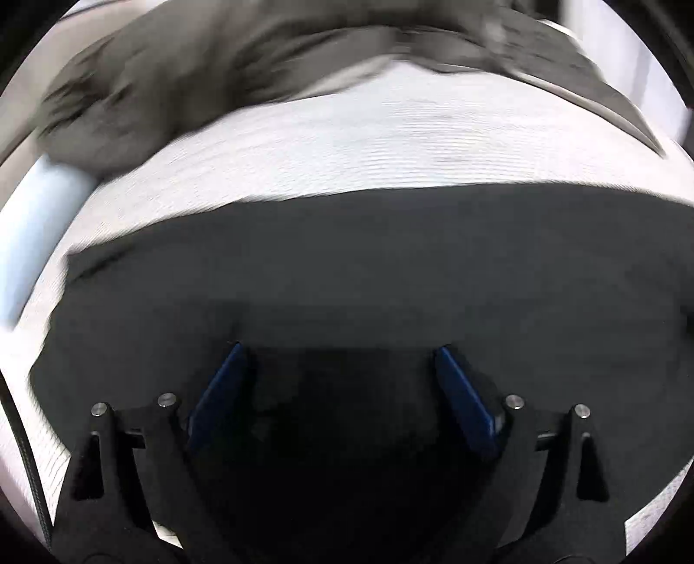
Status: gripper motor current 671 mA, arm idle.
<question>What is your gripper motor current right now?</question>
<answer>671 mA</answer>
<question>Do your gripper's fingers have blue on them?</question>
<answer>Yes, both have blue parts.</answer>
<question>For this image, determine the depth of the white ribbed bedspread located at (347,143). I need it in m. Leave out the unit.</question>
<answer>0.284</answer>
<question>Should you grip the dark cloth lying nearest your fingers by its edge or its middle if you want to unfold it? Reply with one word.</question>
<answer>Edge</answer>
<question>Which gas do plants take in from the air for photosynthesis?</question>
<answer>Carbon dioxide</answer>
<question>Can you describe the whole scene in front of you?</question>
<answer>I'm looking at a pale, ribbed surface with a large piece of dark fabric spread over it, right by my gripper. Further back there is a rumpled, grey-brown heap of cloth, and a pale blue shape sits at the left edge.</answer>
